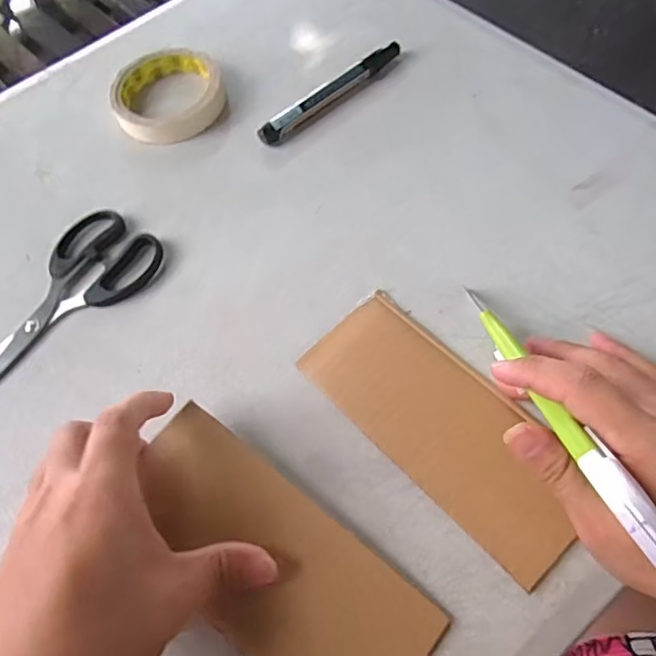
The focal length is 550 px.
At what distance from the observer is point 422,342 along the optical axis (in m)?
0.34

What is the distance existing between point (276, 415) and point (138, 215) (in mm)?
197

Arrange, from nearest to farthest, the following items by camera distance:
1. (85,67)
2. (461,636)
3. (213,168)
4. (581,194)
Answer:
(461,636) < (581,194) < (213,168) < (85,67)

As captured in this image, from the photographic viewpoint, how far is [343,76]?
1.498 ft

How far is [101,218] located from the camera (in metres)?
0.42

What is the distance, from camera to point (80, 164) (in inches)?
18.10

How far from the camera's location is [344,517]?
30.2 cm

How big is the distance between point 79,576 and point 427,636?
0.532 ft

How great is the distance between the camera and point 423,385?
326 millimetres

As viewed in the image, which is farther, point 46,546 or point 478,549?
point 478,549

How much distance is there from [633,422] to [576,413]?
23mm

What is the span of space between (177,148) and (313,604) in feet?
1.17

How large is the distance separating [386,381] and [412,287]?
74mm

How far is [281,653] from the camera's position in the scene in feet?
0.86

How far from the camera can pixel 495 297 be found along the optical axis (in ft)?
1.16

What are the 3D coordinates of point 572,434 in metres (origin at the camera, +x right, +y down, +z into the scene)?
(0.110, 0.048, 0.245)

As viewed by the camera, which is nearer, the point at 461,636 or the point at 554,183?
the point at 461,636

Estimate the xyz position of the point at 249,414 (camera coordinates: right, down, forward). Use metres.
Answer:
(-0.047, 0.053, 0.339)

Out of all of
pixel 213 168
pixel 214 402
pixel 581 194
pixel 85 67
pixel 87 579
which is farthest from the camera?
pixel 85 67

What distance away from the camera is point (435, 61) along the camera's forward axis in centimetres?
45.7

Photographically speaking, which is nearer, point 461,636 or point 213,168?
point 461,636

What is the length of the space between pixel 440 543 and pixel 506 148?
281 mm

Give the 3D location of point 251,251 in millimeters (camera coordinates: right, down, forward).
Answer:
(-55, -55, 404)
